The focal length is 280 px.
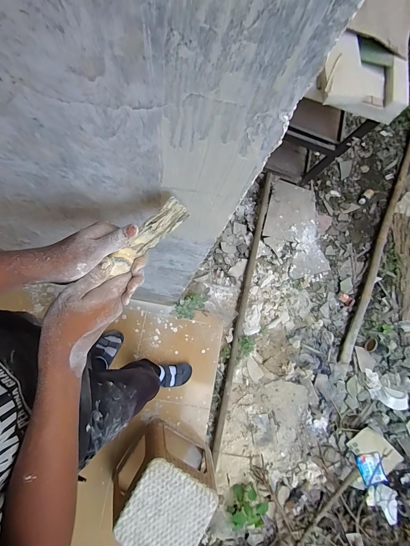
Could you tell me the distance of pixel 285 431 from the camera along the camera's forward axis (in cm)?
131.4

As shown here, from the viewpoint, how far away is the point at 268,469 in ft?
4.15

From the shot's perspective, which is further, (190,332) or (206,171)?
(190,332)

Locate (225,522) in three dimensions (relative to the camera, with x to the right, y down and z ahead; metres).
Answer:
(0.083, 1.093, 1.171)

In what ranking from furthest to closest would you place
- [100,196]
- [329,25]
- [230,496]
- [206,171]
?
[230,496], [100,196], [206,171], [329,25]

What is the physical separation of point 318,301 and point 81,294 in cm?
148.0

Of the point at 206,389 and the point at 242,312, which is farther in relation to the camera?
the point at 242,312

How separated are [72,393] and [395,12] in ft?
5.51

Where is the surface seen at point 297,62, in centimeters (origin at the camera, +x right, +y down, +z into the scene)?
(4.8, -11.2, 15.6)

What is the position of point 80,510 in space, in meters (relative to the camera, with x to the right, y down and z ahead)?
(-0.539, 1.015, 1.101)

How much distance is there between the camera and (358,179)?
1775 millimetres

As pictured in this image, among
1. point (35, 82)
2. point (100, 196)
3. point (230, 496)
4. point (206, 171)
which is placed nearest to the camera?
point (35, 82)

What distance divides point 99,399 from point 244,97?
0.58 m

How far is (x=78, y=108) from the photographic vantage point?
20.8cm

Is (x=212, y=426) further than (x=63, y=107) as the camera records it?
Yes

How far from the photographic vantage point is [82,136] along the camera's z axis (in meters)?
0.24

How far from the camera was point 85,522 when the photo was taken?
3.592ft

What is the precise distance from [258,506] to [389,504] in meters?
0.58

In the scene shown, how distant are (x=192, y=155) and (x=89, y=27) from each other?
109 mm

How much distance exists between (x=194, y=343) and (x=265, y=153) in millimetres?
1194

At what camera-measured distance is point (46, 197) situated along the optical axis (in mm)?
365

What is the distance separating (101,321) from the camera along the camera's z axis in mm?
304

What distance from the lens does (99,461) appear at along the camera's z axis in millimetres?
1148
